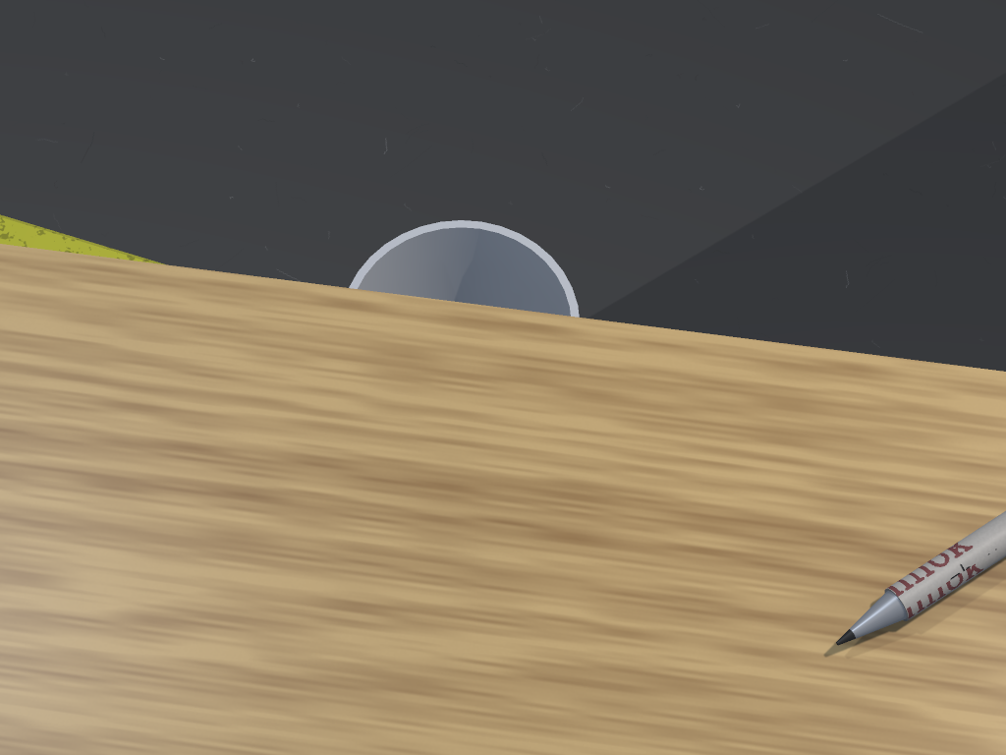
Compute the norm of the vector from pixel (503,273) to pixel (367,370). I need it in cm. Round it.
22

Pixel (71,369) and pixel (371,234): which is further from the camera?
pixel (371,234)

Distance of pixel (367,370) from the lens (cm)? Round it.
71

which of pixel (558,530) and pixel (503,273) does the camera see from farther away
pixel (503,273)

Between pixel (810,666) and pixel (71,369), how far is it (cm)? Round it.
22

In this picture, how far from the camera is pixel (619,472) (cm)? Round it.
69

